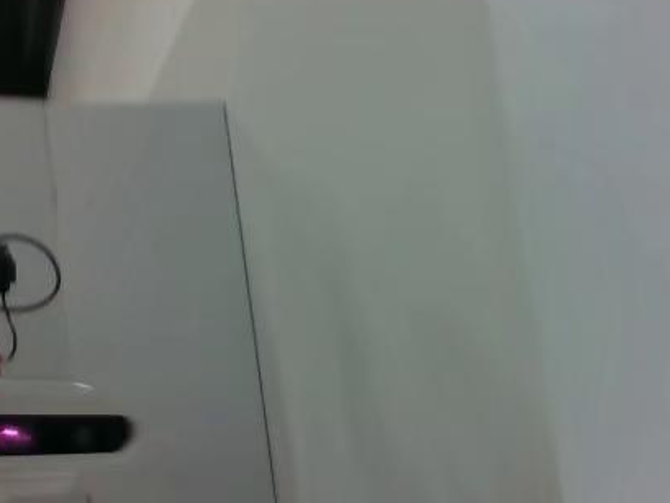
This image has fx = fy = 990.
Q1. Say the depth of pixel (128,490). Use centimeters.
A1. 161.6 centimeters

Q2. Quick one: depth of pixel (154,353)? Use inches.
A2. 64.0 inches

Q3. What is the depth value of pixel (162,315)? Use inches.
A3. 64.1 inches

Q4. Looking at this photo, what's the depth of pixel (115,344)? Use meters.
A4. 1.616 meters

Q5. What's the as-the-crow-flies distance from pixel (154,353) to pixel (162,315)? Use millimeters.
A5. 62 millimeters

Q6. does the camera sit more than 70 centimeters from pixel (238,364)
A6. yes

